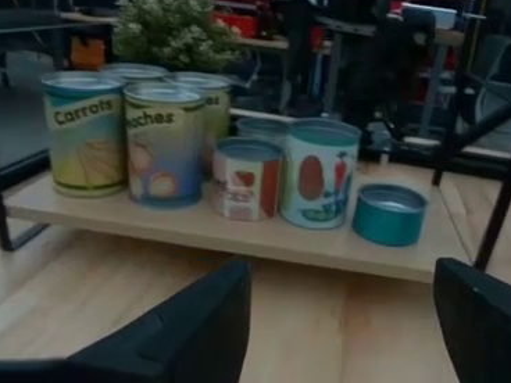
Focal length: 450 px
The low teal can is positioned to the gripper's right.
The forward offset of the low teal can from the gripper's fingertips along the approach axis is twenty-five centimetres.
